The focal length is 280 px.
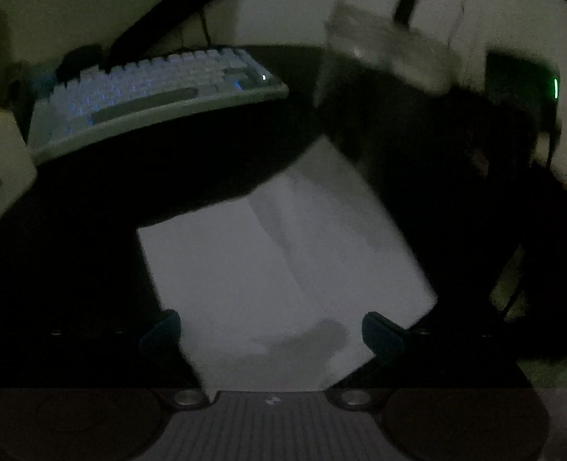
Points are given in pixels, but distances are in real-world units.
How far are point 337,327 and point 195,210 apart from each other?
133 millimetres

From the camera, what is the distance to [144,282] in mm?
164

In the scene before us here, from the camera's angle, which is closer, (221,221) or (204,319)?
(204,319)

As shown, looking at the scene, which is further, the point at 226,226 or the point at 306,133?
the point at 306,133

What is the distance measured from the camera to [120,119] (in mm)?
236

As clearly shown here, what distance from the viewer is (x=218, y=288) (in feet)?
0.570

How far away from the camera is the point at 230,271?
18.3 centimetres

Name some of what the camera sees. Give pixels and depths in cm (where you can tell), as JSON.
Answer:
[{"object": "desk", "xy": [85, 250], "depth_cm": 16.5}, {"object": "jar", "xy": [393, 55]}, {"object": "white sheet", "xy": [275, 257], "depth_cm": 19.7}]

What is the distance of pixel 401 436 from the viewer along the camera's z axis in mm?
43

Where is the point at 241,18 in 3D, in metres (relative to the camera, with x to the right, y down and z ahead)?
(-0.079, -0.436, 0.453)

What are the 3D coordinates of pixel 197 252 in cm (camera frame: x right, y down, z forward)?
(-5.8, 1.5, 18.6)

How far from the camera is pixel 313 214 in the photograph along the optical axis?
230 mm

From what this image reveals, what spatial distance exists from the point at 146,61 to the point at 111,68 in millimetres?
49

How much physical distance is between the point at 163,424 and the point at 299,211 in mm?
196

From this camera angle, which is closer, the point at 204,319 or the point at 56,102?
the point at 204,319

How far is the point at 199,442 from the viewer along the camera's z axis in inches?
1.63

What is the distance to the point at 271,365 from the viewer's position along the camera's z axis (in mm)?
150

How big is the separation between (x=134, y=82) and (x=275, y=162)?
201mm
